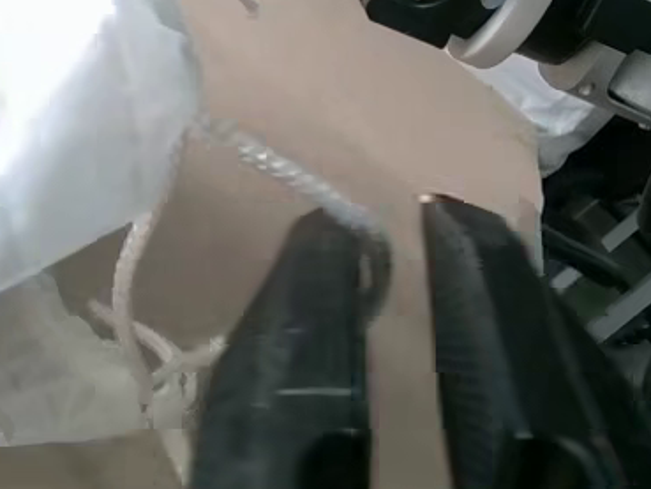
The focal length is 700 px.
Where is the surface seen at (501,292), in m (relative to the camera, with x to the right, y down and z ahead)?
(0.018, 0.005, 0.073)

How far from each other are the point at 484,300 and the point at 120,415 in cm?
10.6

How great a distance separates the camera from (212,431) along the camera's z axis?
0.064 metres

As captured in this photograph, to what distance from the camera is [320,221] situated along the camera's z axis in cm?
8.8

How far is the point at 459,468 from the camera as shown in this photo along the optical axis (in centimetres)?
7.1

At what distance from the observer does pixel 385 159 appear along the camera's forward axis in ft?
1.191

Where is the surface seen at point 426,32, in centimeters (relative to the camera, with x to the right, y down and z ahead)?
(2.9, -6.1, 19.5)

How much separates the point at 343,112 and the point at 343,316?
31.3cm

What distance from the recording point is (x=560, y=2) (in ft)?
0.636

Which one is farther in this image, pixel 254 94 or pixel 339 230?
pixel 254 94

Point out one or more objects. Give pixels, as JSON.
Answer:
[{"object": "thin white cord", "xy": [272, 170]}]

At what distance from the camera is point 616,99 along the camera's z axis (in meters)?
0.219

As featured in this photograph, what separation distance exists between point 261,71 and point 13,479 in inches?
9.66

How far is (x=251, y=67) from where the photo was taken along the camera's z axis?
338 mm

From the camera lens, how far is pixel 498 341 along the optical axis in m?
0.068

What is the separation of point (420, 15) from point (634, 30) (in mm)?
60
